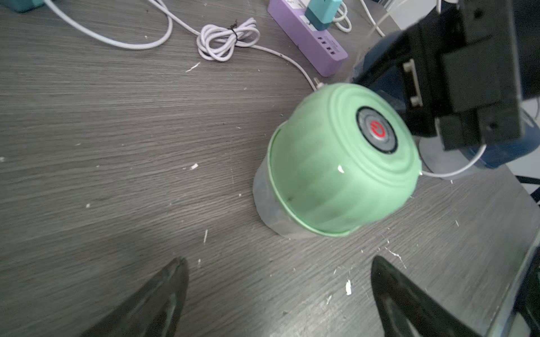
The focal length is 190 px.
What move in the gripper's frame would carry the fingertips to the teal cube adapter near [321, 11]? In gripper coordinates, the offset from the fingertips to the teal cube adapter near [321, 11] is 7.0 cm right, 15.0 cm up and 28.7 cm forward.
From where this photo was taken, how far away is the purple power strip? I'd say 28.7 cm.
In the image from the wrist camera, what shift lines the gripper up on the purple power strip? Needs 6.8 cm right and 10.5 cm up to point at the purple power strip.
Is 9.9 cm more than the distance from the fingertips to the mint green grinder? yes
